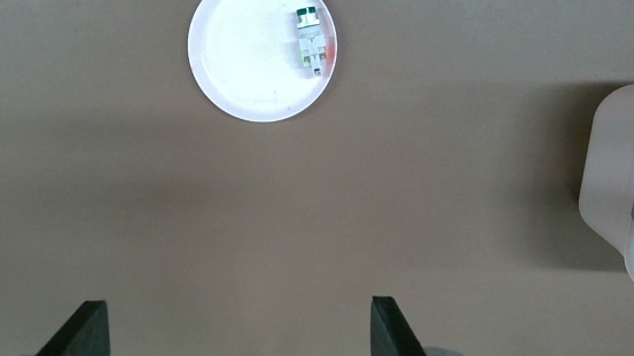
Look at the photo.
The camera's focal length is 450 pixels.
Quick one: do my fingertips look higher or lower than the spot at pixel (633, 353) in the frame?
higher
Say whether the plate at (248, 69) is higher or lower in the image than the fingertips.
higher
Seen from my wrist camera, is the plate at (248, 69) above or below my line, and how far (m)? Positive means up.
0.117
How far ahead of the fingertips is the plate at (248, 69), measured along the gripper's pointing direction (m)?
0.420
